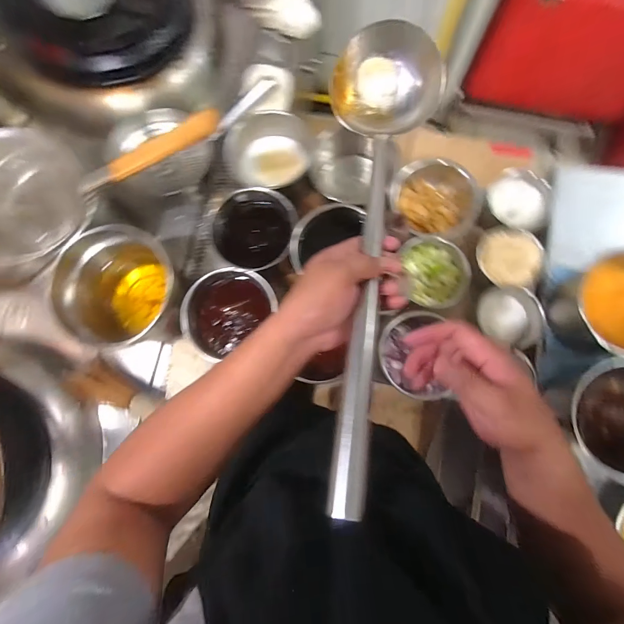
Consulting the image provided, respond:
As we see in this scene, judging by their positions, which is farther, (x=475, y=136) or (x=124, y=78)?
(x=475, y=136)

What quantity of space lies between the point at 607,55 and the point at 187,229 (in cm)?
159.9

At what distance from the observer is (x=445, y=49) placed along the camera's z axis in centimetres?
120.7

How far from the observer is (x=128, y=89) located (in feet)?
2.818

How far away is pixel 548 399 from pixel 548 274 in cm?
23.7

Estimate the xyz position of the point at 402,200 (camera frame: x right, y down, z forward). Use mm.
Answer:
(190, -236, 717)

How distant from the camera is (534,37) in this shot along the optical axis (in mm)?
1311

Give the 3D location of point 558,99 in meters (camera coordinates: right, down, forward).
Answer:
(1.034, -0.891, 1.424)

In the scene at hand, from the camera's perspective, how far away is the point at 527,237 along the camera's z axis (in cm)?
65.2

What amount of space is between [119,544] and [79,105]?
1040 millimetres

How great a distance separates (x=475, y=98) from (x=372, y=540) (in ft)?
5.987

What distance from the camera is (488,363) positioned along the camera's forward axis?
315 mm

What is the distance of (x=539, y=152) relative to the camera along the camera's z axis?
4.929 feet

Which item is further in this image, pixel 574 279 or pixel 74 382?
pixel 74 382

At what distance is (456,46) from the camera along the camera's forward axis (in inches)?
46.40

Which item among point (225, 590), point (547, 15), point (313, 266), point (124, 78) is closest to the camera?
point (225, 590)

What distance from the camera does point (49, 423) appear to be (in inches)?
28.36

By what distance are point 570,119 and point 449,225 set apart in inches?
44.99

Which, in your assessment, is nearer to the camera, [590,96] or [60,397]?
[60,397]

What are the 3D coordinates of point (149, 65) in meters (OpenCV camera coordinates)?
(-0.403, -0.612, 0.840)

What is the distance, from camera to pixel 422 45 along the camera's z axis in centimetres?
44.0

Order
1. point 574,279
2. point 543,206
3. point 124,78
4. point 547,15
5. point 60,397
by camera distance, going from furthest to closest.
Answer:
point 547,15 > point 124,78 > point 60,397 > point 543,206 > point 574,279

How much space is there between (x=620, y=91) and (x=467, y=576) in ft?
5.828
